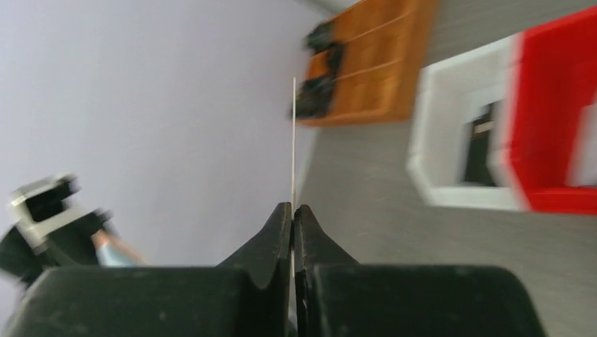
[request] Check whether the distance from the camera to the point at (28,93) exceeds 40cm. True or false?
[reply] True.
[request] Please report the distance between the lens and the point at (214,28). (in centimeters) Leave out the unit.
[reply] 75.5
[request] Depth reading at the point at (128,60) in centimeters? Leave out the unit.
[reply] 69.8
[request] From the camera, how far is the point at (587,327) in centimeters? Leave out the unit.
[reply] 30.3
